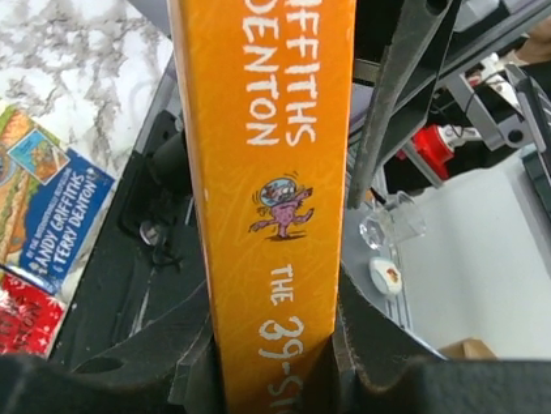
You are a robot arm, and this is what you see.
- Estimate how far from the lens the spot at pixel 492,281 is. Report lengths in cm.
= 247.1
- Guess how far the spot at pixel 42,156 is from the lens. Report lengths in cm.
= 44.4
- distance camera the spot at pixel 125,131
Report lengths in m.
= 0.585
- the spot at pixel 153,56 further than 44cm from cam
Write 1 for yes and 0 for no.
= 1
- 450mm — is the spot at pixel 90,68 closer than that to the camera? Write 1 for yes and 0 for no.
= 0
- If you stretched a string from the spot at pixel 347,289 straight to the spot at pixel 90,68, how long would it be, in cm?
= 55.5
